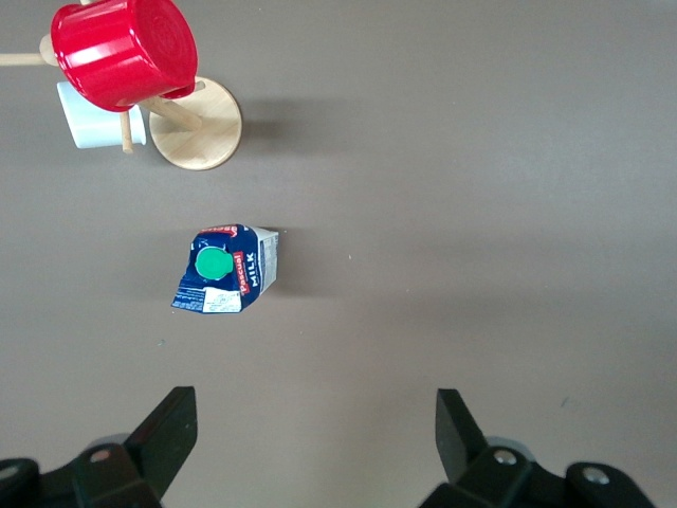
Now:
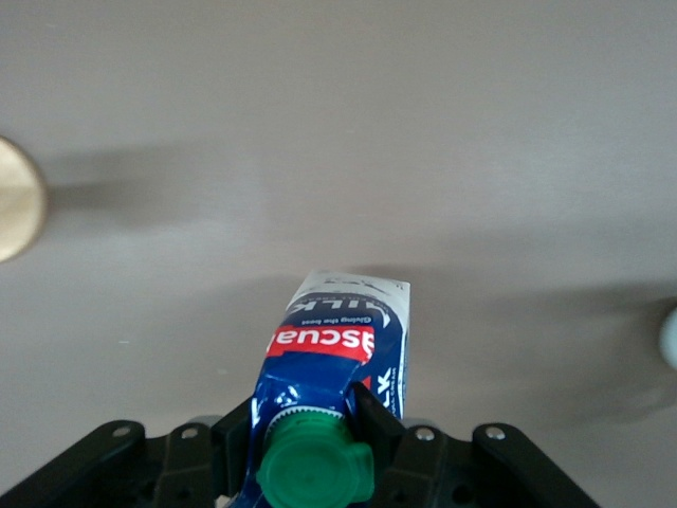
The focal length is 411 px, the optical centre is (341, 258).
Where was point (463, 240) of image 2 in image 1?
[515, 186]
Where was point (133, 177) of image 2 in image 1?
[302, 120]
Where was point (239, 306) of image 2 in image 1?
[363, 214]
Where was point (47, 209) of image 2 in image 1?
[241, 135]
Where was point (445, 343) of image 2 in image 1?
[494, 252]
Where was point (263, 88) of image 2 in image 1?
[397, 69]
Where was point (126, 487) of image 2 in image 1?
on the gripper
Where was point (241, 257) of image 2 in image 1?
[368, 182]
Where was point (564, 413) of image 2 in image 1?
[564, 306]
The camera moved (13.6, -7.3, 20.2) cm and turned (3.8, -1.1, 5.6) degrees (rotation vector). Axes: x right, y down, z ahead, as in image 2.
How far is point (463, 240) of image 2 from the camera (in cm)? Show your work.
Match in image 1: (515, 186)
Lens distortion: small
Without the rotation = (515, 186) rotated by (-3.8, 1.1, -5.6) degrees = (516, 196)
Parallax in x = 516 - 463 = 53 px
Pixels from centre = 516 - 341 = 175 px
Depth = (focal length × move right - pixels from centre × move ahead) / parallax = (411 × 13.6 - 175 × 20.2) / 53 = (5589.6 - 3535) / 53 = 2054.6 / 53 = 38.8 cm
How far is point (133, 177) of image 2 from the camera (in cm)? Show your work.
Match in image 1: (302, 120)
Lens distortion: small
Without the rotation = (302, 120) rotated by (-3.8, 1.1, -5.6) degrees = (299, 154)
Parallax in x = 299 - 133 = 166 px
Pixels from centre = 299 - 341 = -42 px
Depth = (focal length × move right - pixels from centre × move ahead) / parallax = (411 × 13.6 - (-42) × 20.2) / 166 = (5589.6 - (-848.4)) / 166 = 6438 / 166 = 38.8 cm
